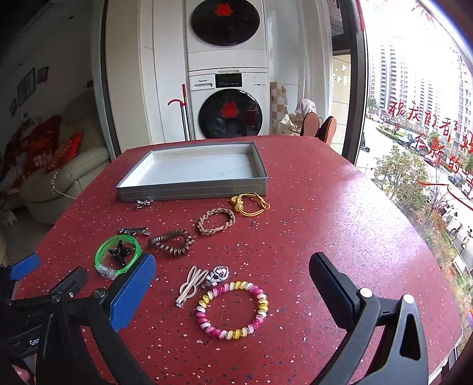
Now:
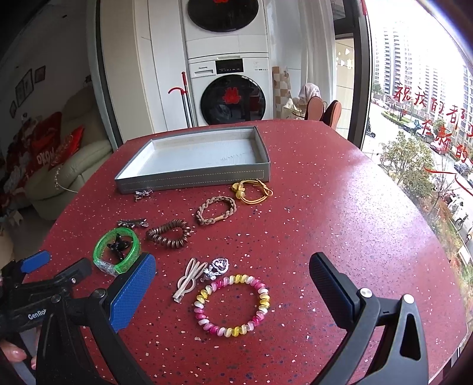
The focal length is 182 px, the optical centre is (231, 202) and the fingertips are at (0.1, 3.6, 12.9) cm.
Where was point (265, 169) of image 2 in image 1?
[263, 183]
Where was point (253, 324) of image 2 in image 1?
[253, 327]
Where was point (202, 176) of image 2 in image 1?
[202, 189]
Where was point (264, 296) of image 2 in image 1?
[262, 301]
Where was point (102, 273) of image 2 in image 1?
[103, 278]
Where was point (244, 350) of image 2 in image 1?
[245, 352]
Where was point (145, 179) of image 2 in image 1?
[146, 188]
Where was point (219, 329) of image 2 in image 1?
[220, 332]
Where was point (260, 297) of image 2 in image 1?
[259, 301]
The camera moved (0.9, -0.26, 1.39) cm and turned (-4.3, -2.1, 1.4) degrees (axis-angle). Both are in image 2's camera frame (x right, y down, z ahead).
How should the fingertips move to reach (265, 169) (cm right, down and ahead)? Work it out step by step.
In image 1: (263, 183)
Lens distortion: small
Corrected for the turn = (263, 183) rotated by (4.3, 2.1, -1.4) degrees = (270, 168)
Parallax in x = 270 - 265 = 5 px, too small to triangulate
Estimated depth: about 28.7 cm
Right of the camera: about 5.6 cm
Down from the camera: about -5.3 cm
Offset = (right, down, depth) - fingertips = (5.6, -5.3, 28.7) - (0.1, 3.6, 12.9) = (5.5, -8.9, 15.8) cm
Would closing now pinch that exact spot? no
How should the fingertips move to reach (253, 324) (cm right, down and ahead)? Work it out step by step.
In image 1: (253, 327)
Lens distortion: too large to triangulate
Estimated depth: about 13.3 cm
Right of the camera: about 2.0 cm
Down from the camera: about 10.7 cm
Offset = (right, down, depth) - fingertips = (2.0, 10.7, 13.3) - (0.1, 3.6, 12.9) = (1.9, 7.1, 0.4) cm
Would closing now pinch that exact spot? no
